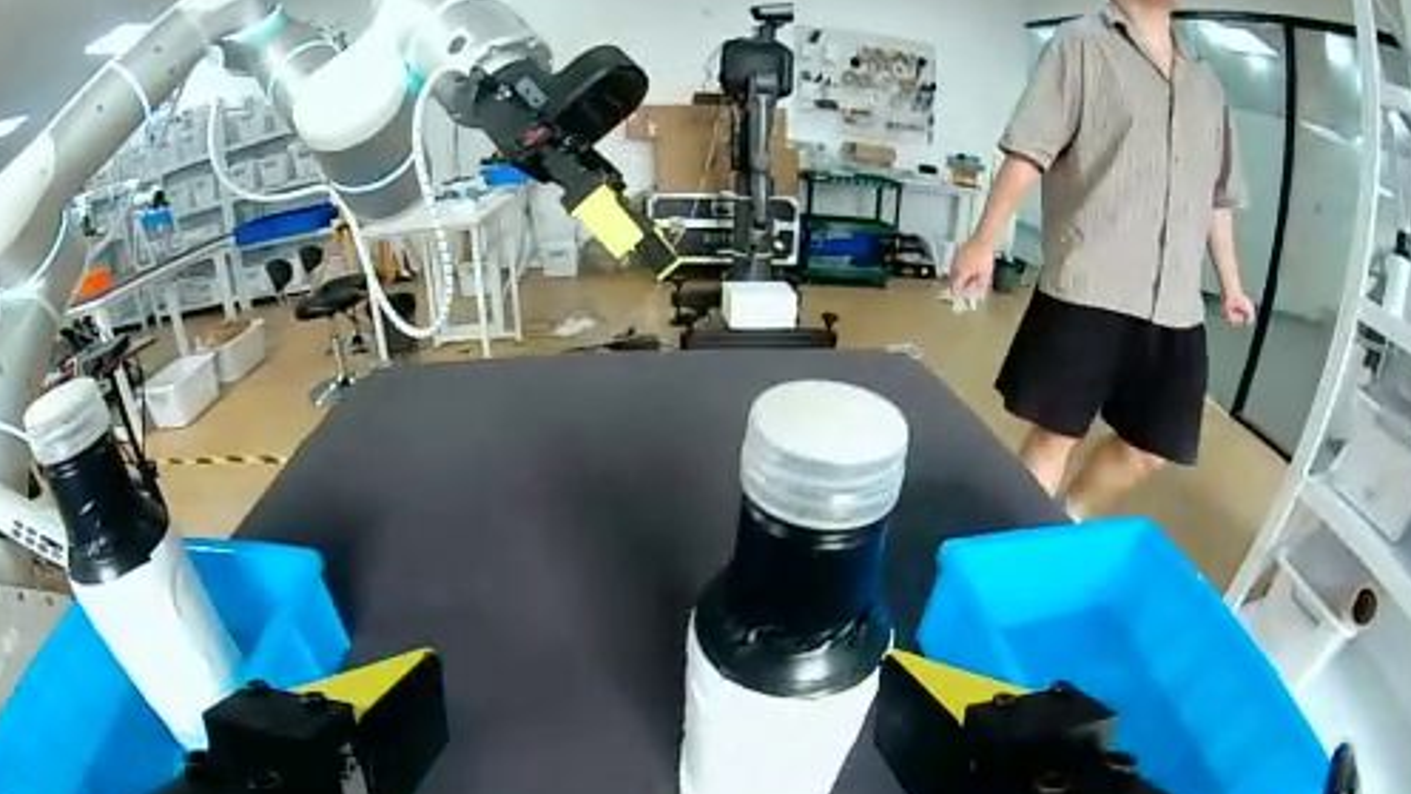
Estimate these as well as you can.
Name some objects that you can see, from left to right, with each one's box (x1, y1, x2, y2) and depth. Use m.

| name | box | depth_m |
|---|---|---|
| white storage bin | [145, 353, 219, 430] | 2.058 |
| white storage bin | [213, 319, 267, 387] | 2.536 |
| blue plastic bin | [233, 202, 339, 248] | 3.303 |
| black stool | [293, 276, 367, 407] | 2.187 |
| white storage bin | [538, 236, 580, 279] | 4.024 |
| cardboard box | [626, 105, 797, 196] | 3.662 |

